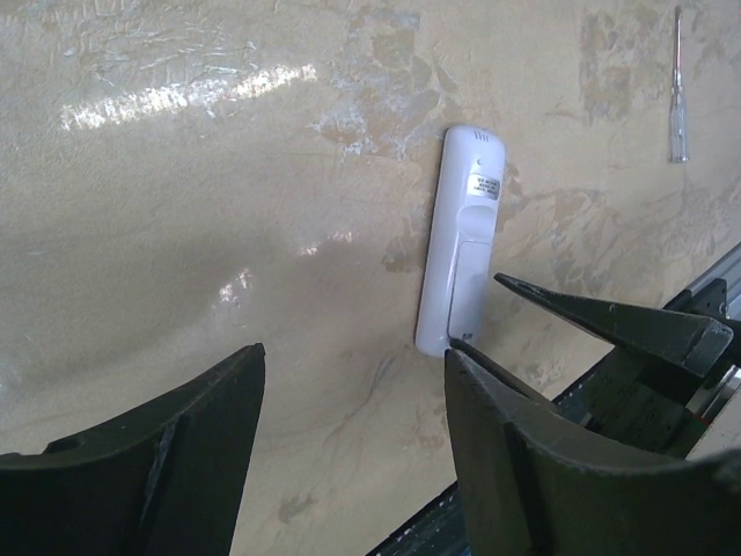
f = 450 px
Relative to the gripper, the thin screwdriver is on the right.
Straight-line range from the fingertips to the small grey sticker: 6.3 inches.
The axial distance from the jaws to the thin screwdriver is 12.7 inches.
